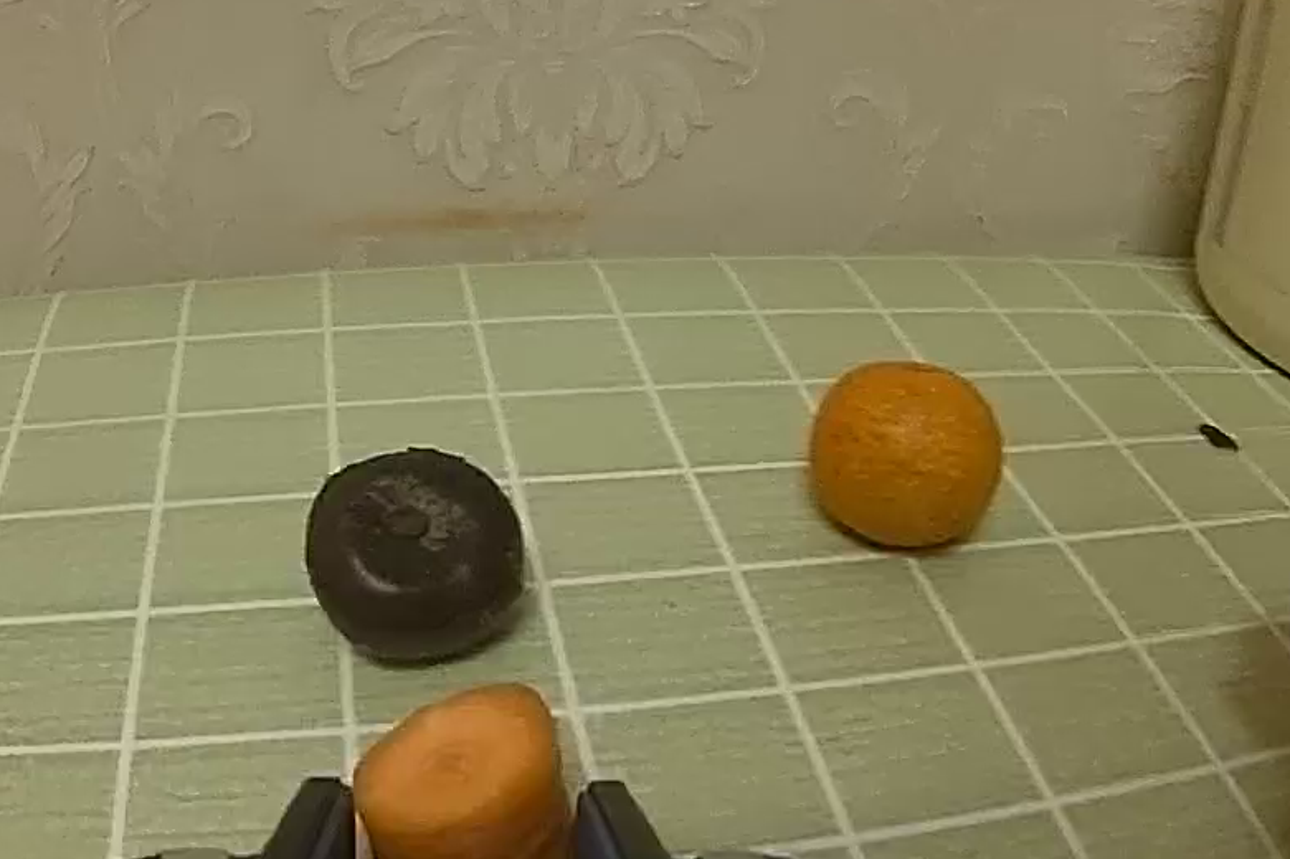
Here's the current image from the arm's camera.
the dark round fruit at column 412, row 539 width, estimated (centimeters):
4
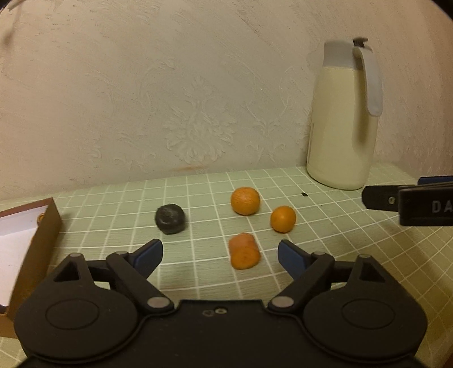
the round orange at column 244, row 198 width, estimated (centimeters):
4
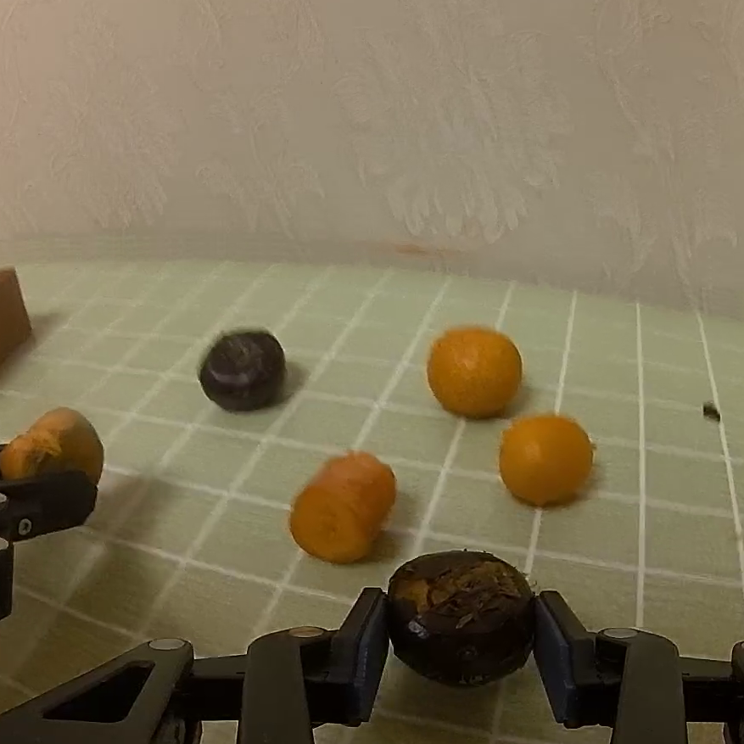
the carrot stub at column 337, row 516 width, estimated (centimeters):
3
